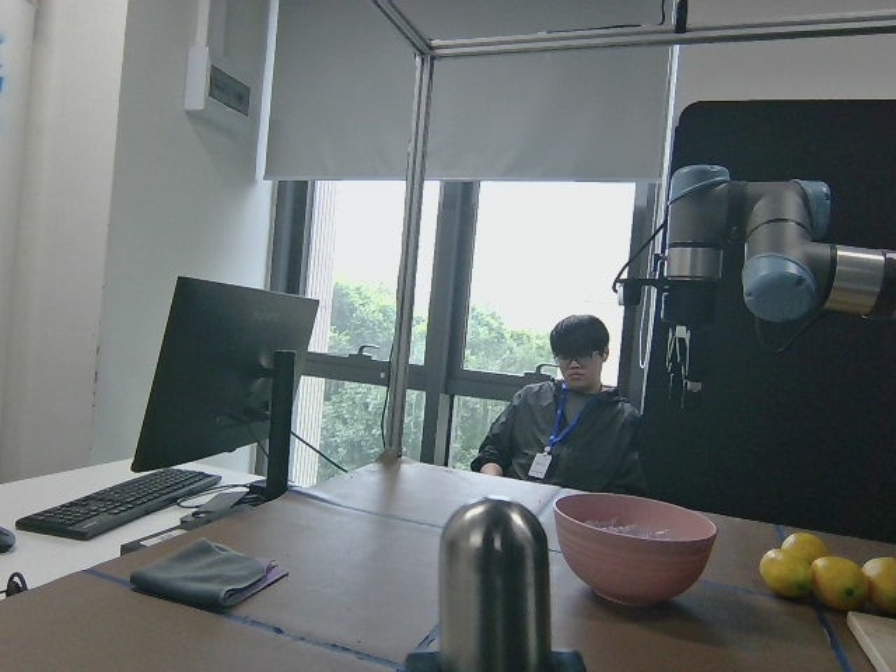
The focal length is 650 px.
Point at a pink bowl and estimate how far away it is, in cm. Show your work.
Pixel: (648, 552)
Endpoints: (558, 535), (704, 565)
Size in the image = sqrt((704 - 558)^2 + (565 - 535)^2) = 149 px
Actual size: about 16.7 cm
Depth = focal length * actual size / size in the image = 650 * 16.7 / 149 = 72.9 cm
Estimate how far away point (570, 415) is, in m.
2.300
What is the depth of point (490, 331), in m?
2.823
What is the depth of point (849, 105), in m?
2.190
